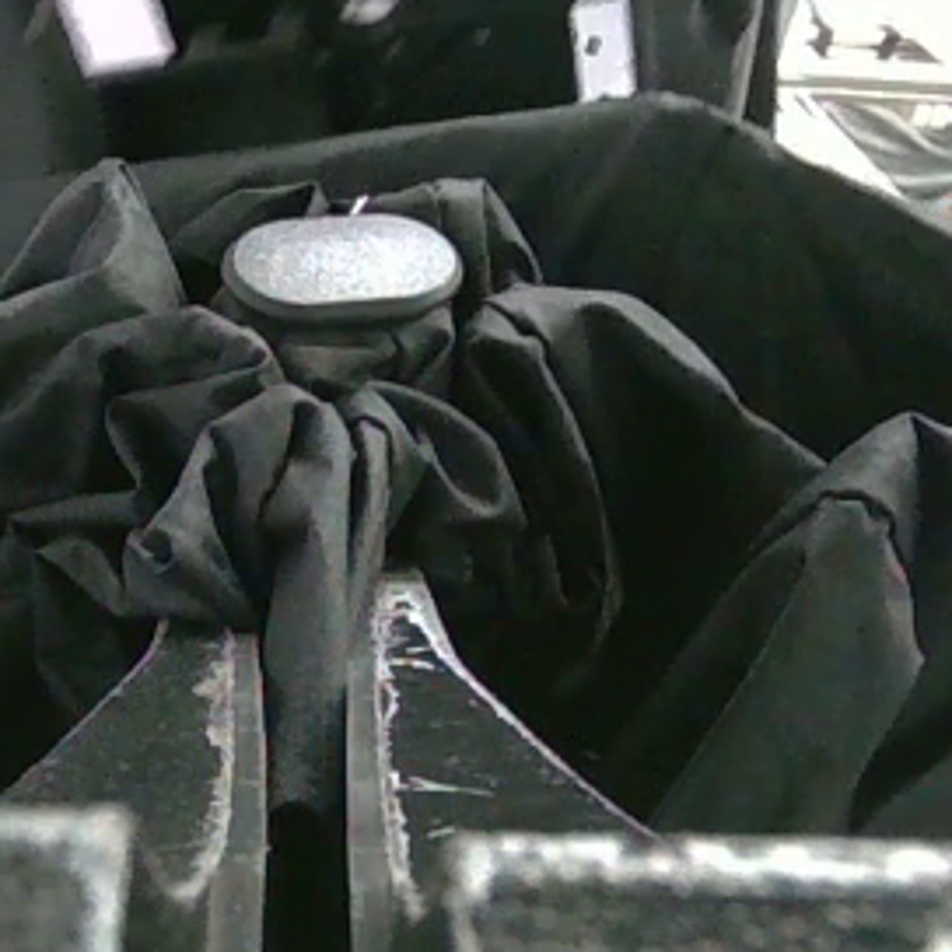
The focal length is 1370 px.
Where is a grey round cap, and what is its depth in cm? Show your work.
Position in the image: (334, 271)
Edges: (225, 269), (460, 269)
Apparent span = 460 − 225 = 235 px
Actual span ≈ 2.6 cm
Depth = focal length × actual span ÷ apparent span = 1370 × 2.6 ÷ 235 = 15.2 cm
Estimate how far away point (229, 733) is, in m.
0.094
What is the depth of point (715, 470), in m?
0.158
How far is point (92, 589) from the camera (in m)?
0.136
